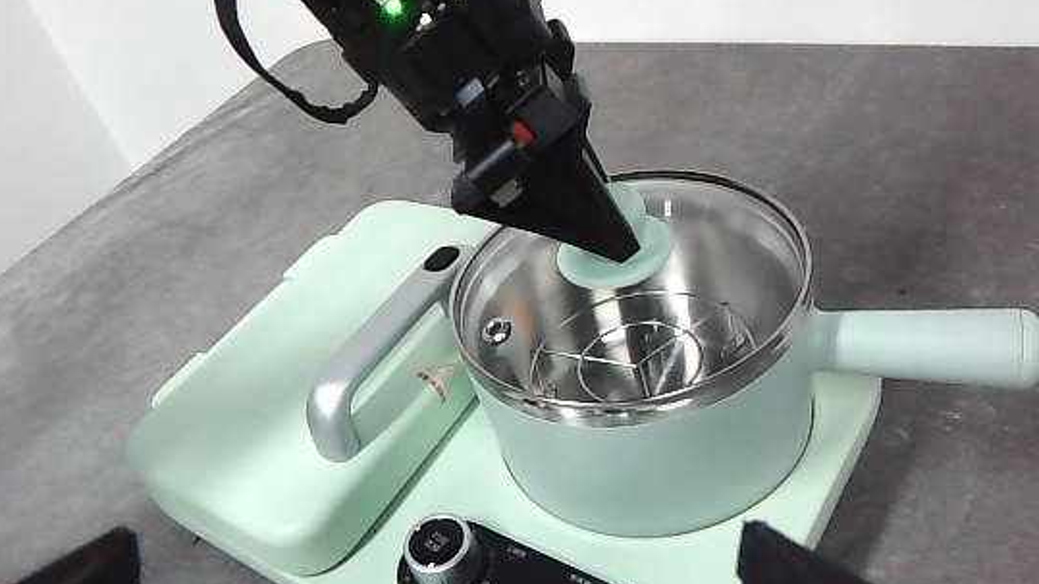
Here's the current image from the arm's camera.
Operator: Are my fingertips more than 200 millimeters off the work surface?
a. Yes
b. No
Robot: a
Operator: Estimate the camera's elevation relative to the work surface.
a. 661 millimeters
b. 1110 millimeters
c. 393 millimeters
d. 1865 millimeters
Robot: c
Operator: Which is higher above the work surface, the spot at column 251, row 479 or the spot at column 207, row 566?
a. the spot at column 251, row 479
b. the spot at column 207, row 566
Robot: a
